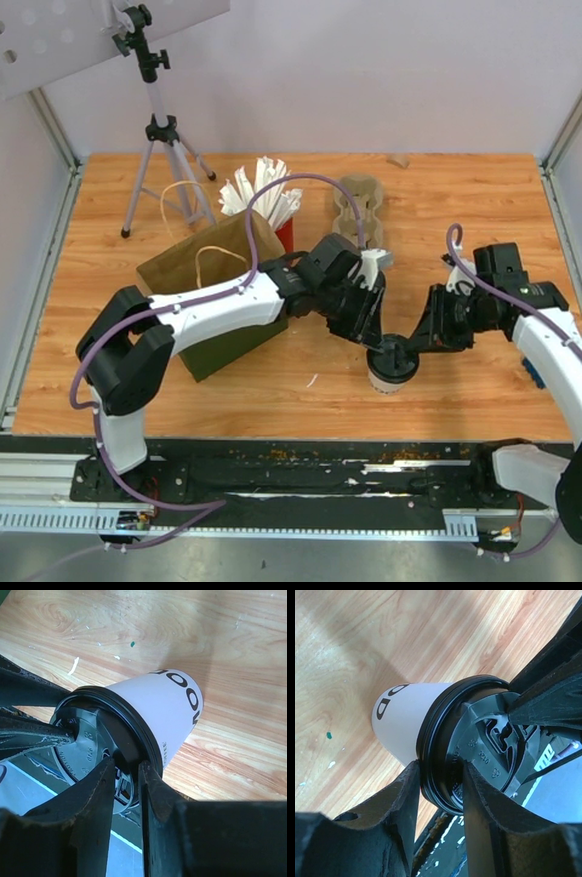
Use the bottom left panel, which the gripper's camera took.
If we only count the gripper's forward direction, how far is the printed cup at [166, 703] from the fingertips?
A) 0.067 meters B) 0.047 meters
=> B
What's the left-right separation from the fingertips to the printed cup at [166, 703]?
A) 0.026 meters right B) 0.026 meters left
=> A
